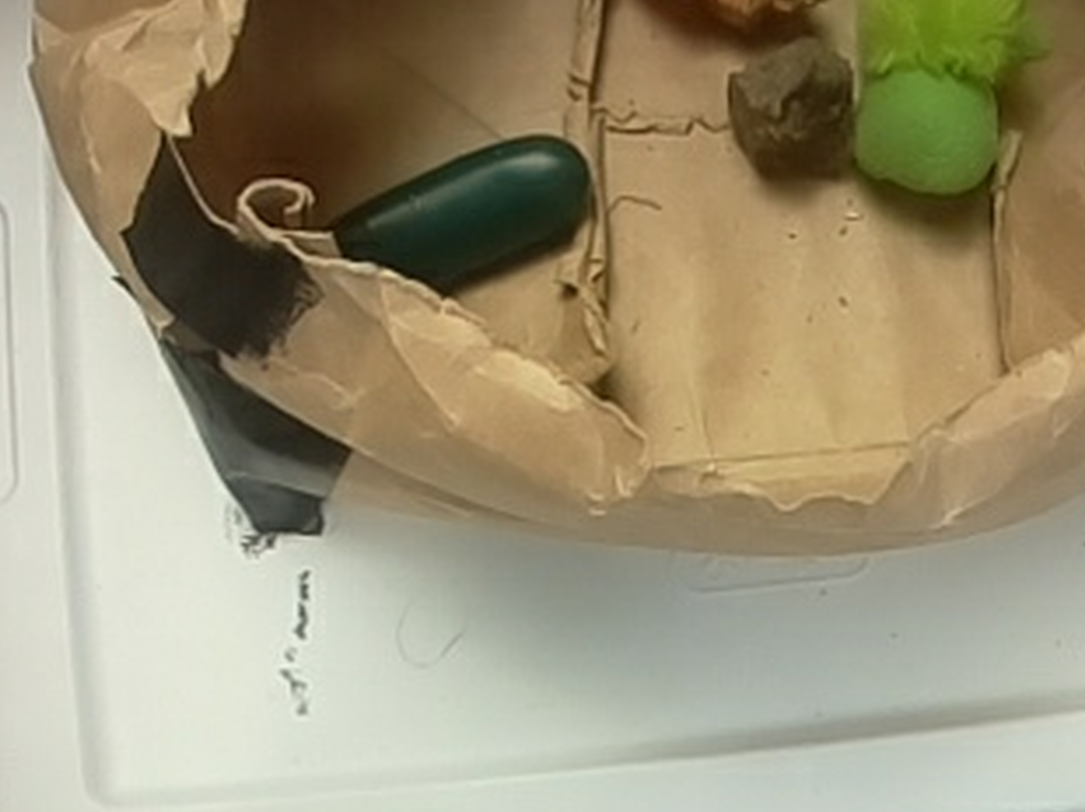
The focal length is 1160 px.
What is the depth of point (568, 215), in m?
0.28
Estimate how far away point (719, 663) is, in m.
0.29
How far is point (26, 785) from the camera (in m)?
0.29
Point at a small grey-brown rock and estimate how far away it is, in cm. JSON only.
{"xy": [792, 99], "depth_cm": 27.5}
